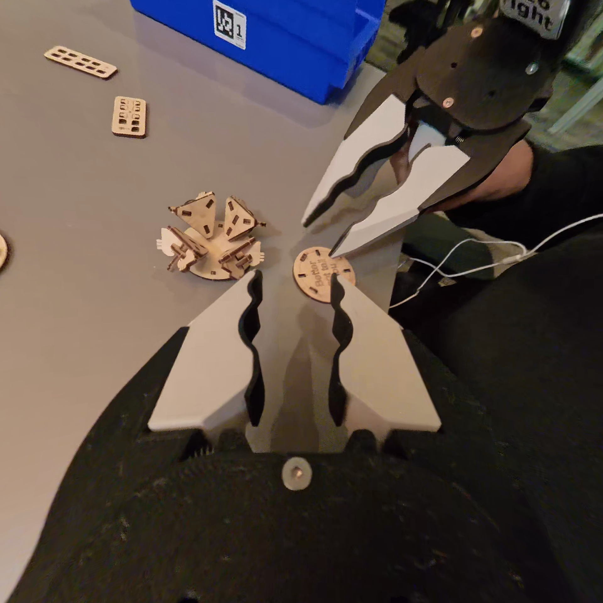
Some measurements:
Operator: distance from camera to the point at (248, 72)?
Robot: 320 mm.
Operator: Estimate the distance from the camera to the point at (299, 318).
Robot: 185 mm.
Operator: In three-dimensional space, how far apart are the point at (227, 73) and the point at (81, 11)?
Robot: 168 mm.
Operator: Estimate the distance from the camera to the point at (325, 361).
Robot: 175 mm.
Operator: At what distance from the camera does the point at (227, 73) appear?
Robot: 306 mm.
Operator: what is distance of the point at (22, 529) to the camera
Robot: 106 mm.
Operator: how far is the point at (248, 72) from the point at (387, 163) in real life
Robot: 211 mm.
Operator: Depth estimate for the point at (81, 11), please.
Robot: 285 mm.
